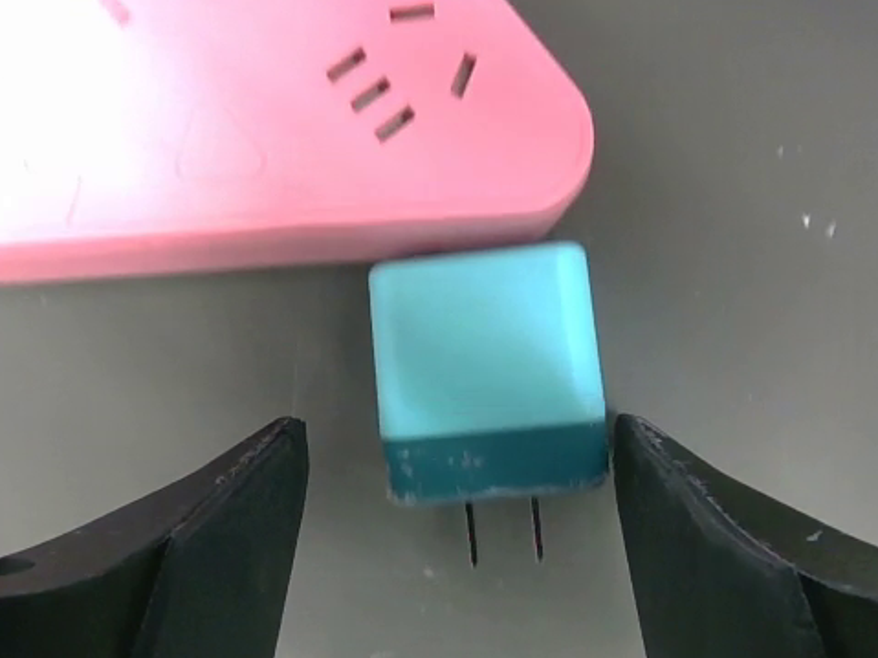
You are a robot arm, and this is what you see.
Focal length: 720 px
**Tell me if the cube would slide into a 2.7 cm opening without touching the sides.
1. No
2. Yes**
1.

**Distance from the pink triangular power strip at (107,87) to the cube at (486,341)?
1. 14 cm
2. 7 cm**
2.

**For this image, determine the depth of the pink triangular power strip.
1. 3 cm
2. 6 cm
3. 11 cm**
3.

